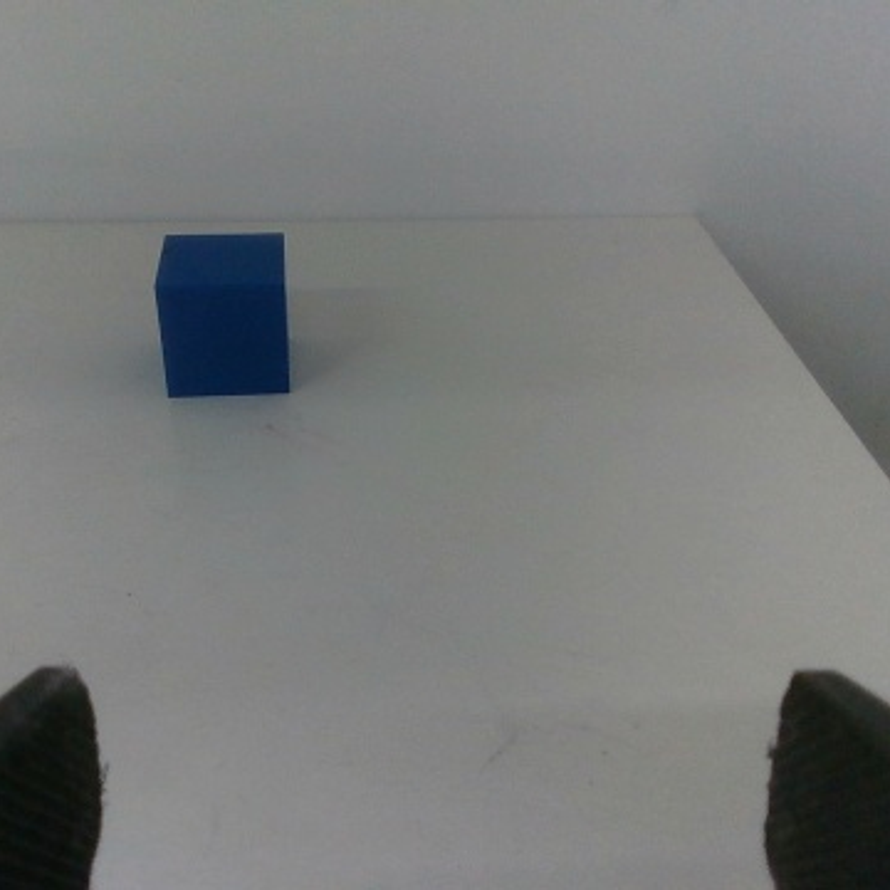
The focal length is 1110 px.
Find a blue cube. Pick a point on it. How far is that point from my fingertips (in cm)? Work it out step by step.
Where the fingertips would meet: pixel (433, 752), depth: about 11.9 cm
Blue cube: pixel (223, 270), depth: about 45.2 cm
Ahead = object depth - fingertip depth = 45.2 - 11.9 = 33.3 cm
Right of the fingertips: about -6.4 cm
Down from the fingertips: about -10.5 cm
Distance = sqrt(ahead^2 + right^2 + down^2) = sqrt(33.3^2 + (-6.4)^2 + (-10.5)^2) = 35.5 cm
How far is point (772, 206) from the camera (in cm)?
66.2
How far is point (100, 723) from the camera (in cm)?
31.6
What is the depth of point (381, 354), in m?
0.51
